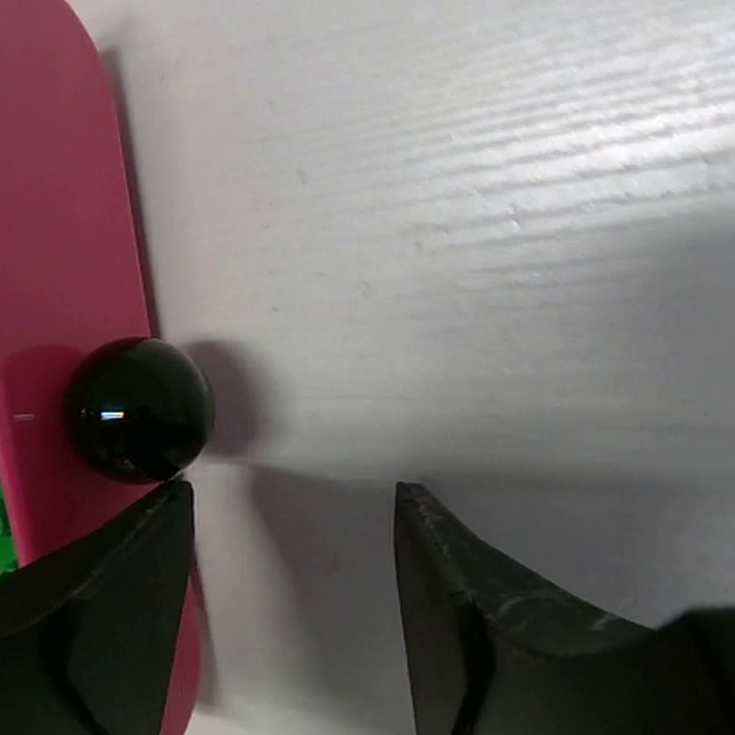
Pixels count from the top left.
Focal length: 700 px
Is the pink drawer near <30, 254> left or right of the robot hand?
Options: left | right
Answer: left
How far forward until the jaws are level with the pink drawer near <30, 254>? Measure in millimetres.
Answer: 21 millimetres
